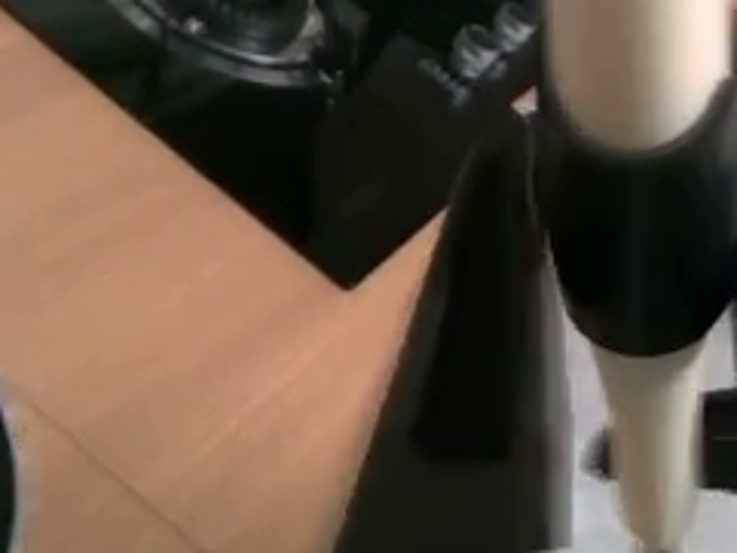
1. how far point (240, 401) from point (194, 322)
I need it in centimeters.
5.3
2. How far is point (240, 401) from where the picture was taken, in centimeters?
54.3
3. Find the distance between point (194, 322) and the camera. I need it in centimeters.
56.5
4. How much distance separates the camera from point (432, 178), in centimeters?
75.2
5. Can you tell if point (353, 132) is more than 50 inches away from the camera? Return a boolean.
false
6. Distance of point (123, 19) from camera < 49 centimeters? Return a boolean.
false
